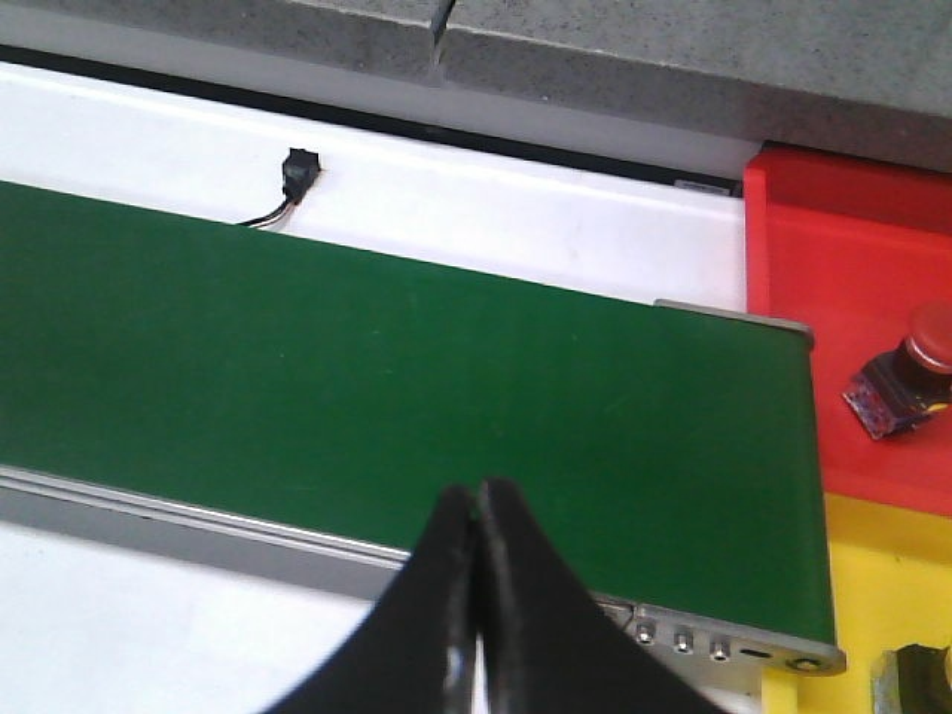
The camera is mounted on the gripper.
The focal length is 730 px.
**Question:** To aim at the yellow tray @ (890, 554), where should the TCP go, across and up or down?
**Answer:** Right: 20.2 cm and down: 15.6 cm

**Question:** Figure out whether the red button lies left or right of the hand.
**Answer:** Right

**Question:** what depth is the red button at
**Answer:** 36.0 cm

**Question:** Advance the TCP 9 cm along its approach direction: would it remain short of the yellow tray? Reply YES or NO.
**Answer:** YES

